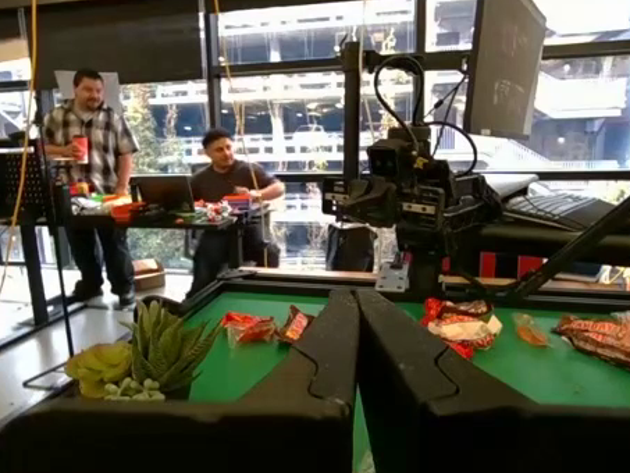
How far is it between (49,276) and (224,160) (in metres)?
1.574

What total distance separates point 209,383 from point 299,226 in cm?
316.1

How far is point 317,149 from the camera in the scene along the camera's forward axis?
3.509m

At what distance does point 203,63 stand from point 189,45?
169 mm

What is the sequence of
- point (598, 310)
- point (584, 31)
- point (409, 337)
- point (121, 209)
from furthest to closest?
point (584, 31) > point (121, 209) > point (598, 310) > point (409, 337)

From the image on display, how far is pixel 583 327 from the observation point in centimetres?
60.2

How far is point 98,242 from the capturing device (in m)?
3.281

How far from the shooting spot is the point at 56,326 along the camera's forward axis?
9.338 ft

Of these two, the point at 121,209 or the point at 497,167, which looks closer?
the point at 121,209

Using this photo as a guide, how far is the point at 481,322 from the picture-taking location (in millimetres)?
587

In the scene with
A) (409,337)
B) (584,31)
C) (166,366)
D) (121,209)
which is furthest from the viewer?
(584,31)

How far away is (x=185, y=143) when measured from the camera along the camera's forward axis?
3537 millimetres

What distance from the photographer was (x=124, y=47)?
3407 millimetres

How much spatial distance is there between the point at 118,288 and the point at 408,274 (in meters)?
2.999

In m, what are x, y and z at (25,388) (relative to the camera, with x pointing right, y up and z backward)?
(-1.399, -0.737, -2.108)

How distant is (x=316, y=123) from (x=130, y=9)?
1659 mm

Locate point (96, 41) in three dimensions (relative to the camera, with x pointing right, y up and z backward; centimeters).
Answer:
(-169.9, 152.0, -341.7)

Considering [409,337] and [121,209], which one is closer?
[409,337]

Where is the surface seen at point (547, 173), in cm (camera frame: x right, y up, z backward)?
(167.4, 45.7, -329.5)

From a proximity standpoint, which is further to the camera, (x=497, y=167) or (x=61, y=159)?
(x=497, y=167)

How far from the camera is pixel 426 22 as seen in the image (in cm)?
319.2

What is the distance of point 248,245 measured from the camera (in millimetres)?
2391

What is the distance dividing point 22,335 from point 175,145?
5.694 feet
